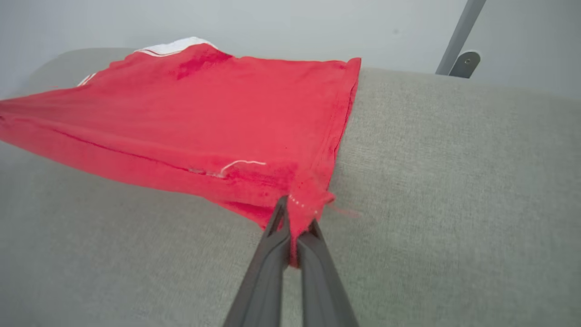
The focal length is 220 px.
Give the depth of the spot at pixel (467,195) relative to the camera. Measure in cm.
about 20.4 cm
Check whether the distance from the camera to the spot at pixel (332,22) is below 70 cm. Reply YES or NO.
YES
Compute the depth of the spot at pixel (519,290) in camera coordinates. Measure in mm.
about 166 mm
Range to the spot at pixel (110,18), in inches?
about 24.8 in
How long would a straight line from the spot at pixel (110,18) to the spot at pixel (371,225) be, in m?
about 0.880 m
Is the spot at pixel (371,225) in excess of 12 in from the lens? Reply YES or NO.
NO
